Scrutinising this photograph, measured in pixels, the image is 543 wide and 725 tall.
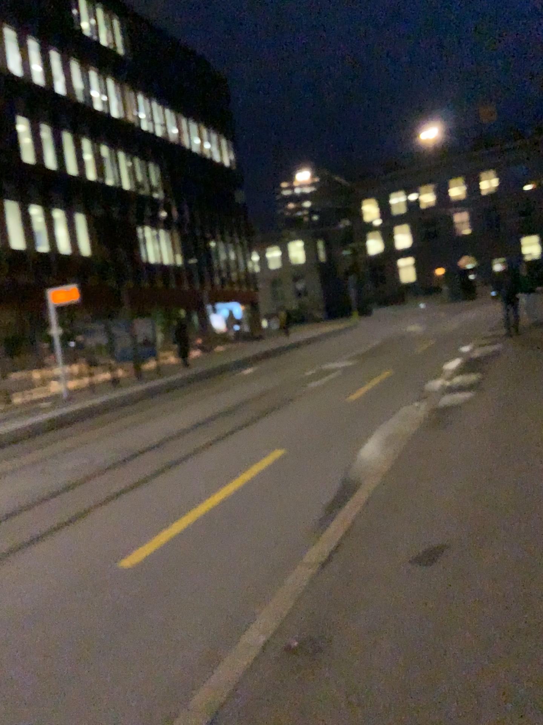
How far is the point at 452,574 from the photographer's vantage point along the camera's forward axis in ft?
10.4

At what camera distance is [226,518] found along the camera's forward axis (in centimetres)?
490

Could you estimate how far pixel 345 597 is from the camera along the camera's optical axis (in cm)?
311

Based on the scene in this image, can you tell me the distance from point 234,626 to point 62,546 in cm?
211

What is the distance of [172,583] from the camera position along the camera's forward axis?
3855mm

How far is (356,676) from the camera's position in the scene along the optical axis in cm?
244

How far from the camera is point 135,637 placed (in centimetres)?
326

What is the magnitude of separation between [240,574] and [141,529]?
1.38 metres

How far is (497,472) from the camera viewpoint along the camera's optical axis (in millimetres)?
4609

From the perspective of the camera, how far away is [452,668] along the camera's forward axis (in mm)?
2402

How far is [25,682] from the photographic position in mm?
2963

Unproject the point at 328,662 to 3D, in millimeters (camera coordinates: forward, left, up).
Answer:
(2570, -243, -1293)

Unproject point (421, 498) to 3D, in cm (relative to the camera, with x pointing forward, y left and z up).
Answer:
(438, -108, -103)

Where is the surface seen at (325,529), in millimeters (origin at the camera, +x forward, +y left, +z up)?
(4180, -376, -1195)
